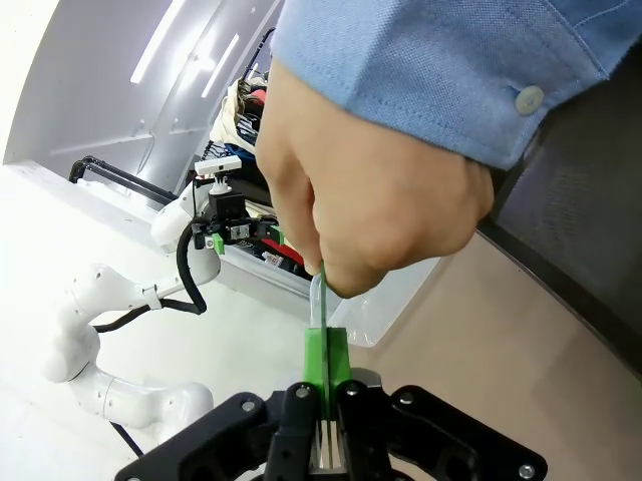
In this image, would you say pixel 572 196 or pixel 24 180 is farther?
pixel 24 180

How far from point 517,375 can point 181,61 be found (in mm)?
4147

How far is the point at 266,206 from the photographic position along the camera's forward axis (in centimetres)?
177.1

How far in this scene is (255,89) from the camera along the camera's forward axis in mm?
1622

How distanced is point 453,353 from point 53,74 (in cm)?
236.7

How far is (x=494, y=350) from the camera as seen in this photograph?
0.336m

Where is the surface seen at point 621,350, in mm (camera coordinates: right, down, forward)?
(225, 77, 196)

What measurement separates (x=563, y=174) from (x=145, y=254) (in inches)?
67.56

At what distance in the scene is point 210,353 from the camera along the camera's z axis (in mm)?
1854

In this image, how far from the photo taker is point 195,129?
17.534ft

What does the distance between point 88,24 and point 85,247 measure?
4.523 feet

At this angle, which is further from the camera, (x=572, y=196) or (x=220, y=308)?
(x=220, y=308)

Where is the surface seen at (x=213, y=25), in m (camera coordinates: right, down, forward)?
(-1.274, -2.611, 3.542)

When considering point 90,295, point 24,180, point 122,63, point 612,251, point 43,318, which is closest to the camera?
point 612,251

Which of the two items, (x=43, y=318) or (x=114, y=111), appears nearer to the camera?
(x=43, y=318)

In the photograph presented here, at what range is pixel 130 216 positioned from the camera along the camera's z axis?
1813 mm

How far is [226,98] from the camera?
5.590ft

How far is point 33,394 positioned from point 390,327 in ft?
9.864

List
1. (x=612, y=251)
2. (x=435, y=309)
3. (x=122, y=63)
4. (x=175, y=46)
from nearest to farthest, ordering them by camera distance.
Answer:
(x=612, y=251) < (x=435, y=309) < (x=122, y=63) < (x=175, y=46)

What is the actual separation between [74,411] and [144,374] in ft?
3.217

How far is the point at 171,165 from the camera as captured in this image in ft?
16.422

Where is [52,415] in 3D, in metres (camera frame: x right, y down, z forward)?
(-2.173, 1.350, 2.102)

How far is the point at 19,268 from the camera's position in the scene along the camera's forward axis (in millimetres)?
1620
